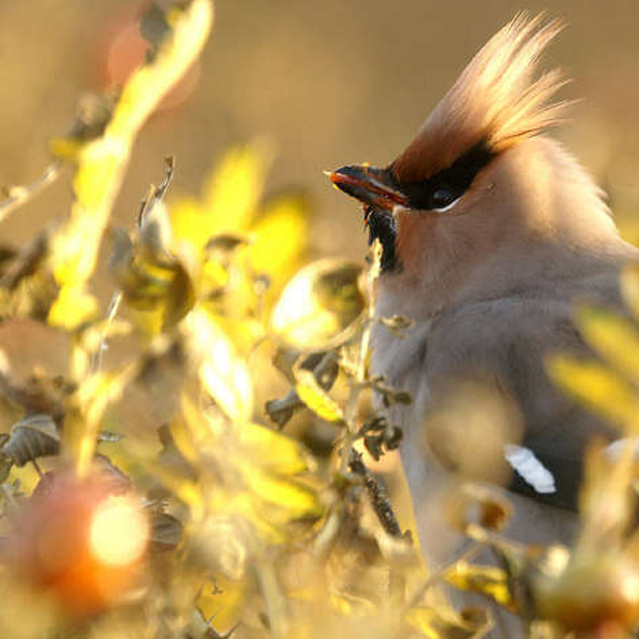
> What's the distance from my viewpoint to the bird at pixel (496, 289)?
Looks like 38.7cm.
